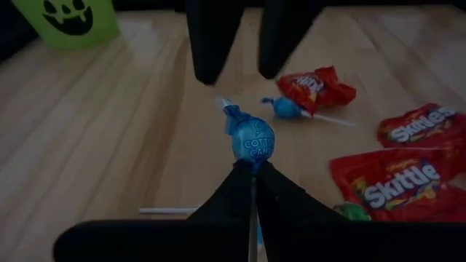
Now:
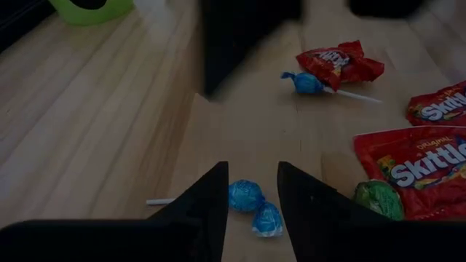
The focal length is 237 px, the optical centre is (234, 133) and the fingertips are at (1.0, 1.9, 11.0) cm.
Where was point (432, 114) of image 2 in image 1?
[400, 136]
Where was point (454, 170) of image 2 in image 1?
[420, 191]
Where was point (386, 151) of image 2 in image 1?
[360, 173]
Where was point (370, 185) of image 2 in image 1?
[344, 208]
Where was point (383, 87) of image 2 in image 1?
[356, 110]
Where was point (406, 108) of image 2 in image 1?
[377, 130]
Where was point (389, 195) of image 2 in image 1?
[361, 218]
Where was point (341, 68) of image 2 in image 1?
[316, 94]
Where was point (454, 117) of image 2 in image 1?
[420, 139]
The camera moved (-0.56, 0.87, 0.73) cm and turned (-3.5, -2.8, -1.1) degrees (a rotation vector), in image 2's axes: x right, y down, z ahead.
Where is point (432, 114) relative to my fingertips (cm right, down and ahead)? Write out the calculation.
In image 1: (400, 136)
Lens distortion: small, but the shift is too small to rely on once the turn is undone
Depth by eye ≈ 19.0 cm
Right of the camera ≈ 16.1 cm
Down from the camera ≈ -1.5 cm
Offset = (right, down, depth) - fingertips = (16.1, -1.5, 19.0) - (1.0, 1.9, 11.0) = (15.1, -3.4, 8.0) cm
Between the fingers? no
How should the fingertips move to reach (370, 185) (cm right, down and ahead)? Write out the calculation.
In image 1: (344, 208)
Lens distortion: small
Corrected for the turn = (344, 208) rotated by (3.5, 2.8, 1.1) degrees = (355, 196)
Disparity in x = 355 - 370 = -15 px
Pixels from centre = 355 - 234 = 121 px
Depth = (focal length × move right - pixels from centre × move ahead) / disparity = (237 × (-0.56) - 121 × 0.73) / (-15) = (-132.72 - 88.33) / (-15) = -221.05 / (-15) = 14.7 cm
Right of the camera = (x - centre x) × depth / focal length = (370 - 234) × 14.7 / 237 = 8.4 cm
Down from the camera = (y - centre y) × depth / focal length = (185 - 133) × 14.7 / 237 = 3.2 cm
Offset = (right, down, depth) - fingertips = (8.4, 3.2, 14.7) - (1.0, 1.9, 11.0) = (7.4, 1.3, 3.7) cm
Between the fingers? no
